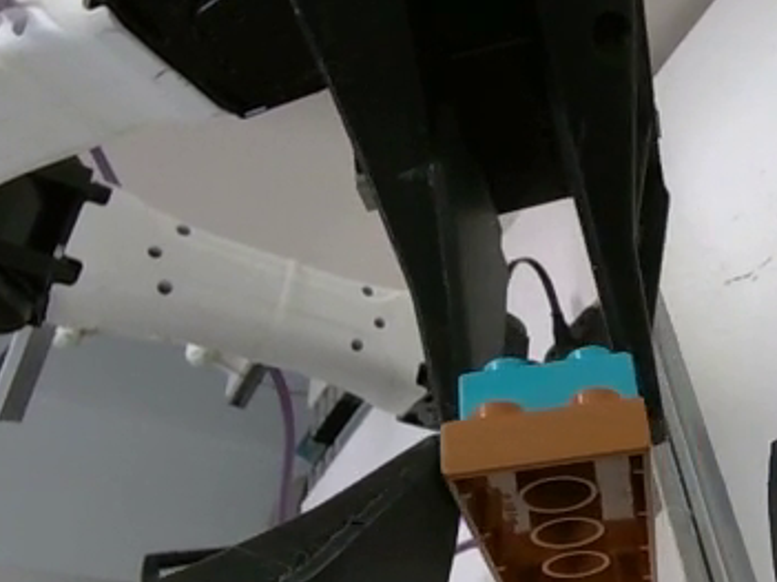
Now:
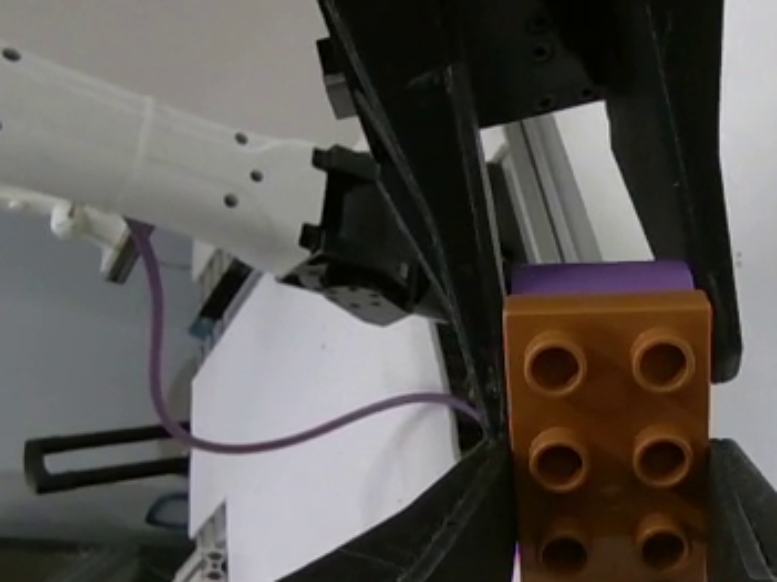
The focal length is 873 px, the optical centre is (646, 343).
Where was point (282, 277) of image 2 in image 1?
[402, 415]
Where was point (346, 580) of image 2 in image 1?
on the gripper
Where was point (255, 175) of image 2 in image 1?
[378, 322]
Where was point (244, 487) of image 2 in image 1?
out of view
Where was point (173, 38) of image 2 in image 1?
[315, 190]
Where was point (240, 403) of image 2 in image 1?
hidden
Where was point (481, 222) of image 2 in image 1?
moved
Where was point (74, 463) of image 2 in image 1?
hidden
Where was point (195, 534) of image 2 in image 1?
out of view
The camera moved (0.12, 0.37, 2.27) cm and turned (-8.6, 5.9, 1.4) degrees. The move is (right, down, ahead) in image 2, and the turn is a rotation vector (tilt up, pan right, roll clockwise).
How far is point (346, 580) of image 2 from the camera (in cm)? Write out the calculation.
In image 1: it moves with the camera, so can't triangulate
Depth by eye: about 8.4 cm
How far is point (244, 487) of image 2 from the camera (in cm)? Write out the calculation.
In image 1: out of view, so can't triangulate
Depth by eye: about 86.1 cm
